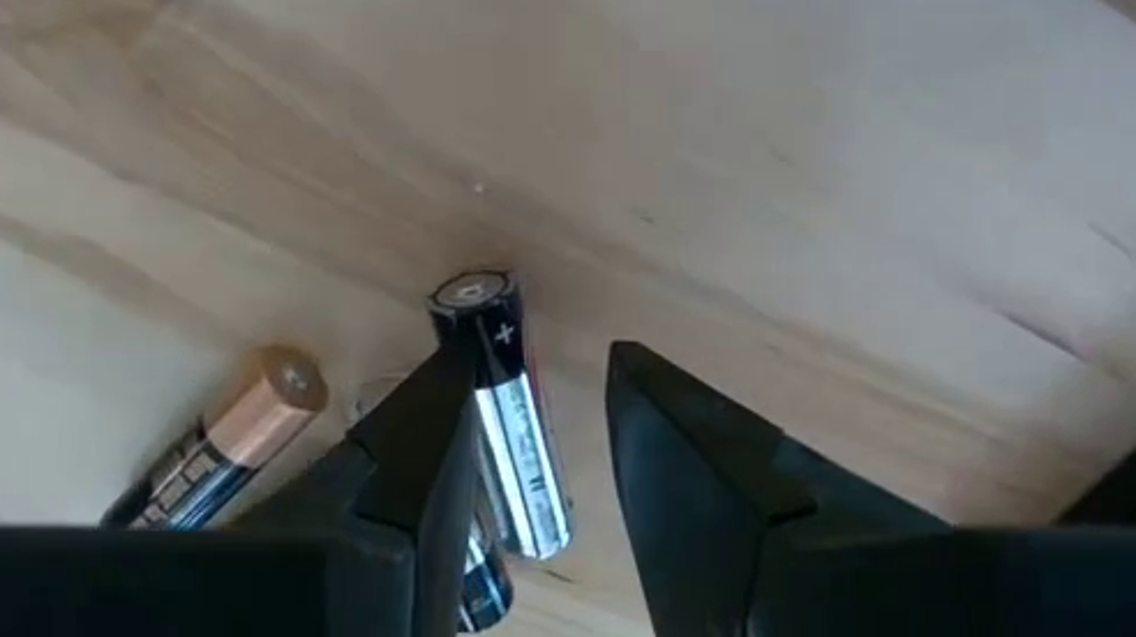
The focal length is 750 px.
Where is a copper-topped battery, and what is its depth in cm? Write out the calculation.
Pixel: (229, 435)
Edge pixels: (195, 428), (250, 480)
Apparent size = √((250 - 195)² + (480 - 428)²) = 76 px
Actual size ≈ 1.2 cm
Distance = focal length × actual size / apparent size = 750 × 1.2 / 76 = 11.8 cm
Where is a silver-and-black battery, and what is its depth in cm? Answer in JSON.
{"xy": [502, 416], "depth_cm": 12.0}
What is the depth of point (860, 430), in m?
0.133
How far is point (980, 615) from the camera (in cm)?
3.7
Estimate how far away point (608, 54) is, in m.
0.108
